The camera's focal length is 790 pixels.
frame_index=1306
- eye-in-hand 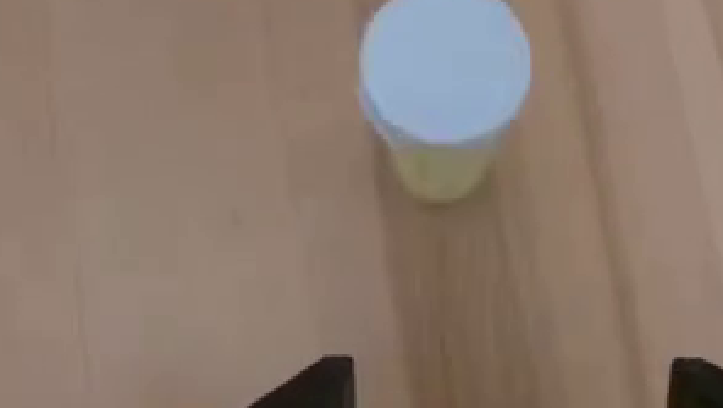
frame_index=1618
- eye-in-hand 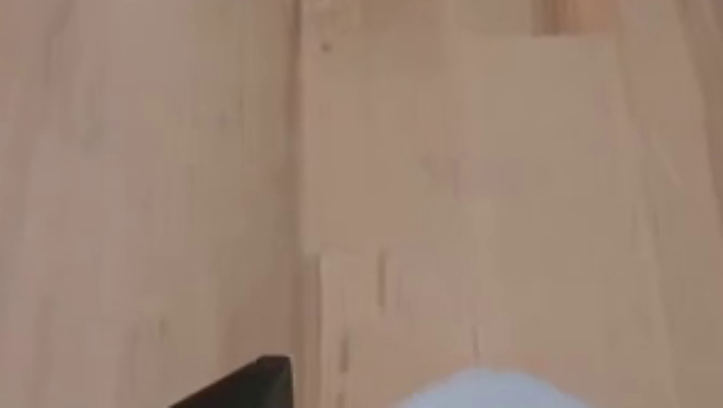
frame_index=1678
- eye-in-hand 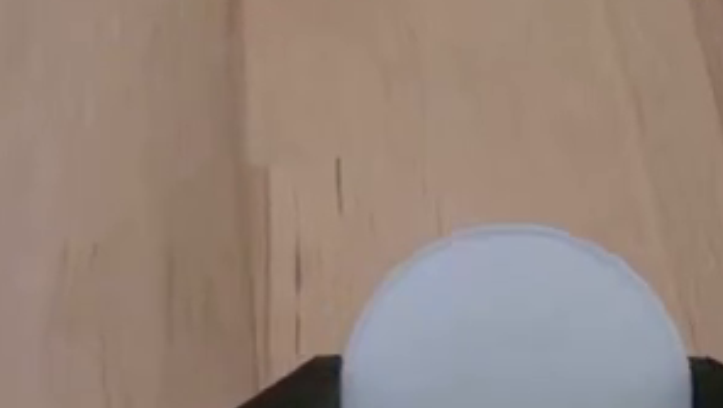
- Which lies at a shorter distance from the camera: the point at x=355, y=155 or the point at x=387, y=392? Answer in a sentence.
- The point at x=387, y=392 is nearer the lens.
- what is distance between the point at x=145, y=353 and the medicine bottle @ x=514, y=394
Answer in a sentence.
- It comes to 9.9 centimetres.
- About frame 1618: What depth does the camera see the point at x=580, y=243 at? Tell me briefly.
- Roughly 20.4 centimetres from the viewpoint.
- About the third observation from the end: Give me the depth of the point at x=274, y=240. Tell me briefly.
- 18.0 centimetres or so.
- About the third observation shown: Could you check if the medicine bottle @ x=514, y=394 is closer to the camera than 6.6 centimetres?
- No.
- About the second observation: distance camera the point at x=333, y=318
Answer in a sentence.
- The camera is 20.1 centimetres from the point at x=333, y=318.
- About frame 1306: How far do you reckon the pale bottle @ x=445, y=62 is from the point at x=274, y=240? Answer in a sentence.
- That's roughly 7.2 centimetres.
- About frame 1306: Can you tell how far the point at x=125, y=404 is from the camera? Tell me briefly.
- Approximately 17.6 centimetres.
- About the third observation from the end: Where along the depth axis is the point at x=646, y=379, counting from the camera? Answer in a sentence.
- Its depth is about 16.6 centimetres.
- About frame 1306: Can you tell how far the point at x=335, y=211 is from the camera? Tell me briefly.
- 18.0 centimetres.
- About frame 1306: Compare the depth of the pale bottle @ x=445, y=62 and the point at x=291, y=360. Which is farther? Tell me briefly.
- Looks like the point at x=291, y=360.
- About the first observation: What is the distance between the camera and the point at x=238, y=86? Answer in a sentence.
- It's roughly 18.8 centimetres from the lens.
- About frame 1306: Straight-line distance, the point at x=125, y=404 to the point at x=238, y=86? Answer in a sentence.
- It comes to 7.5 centimetres.
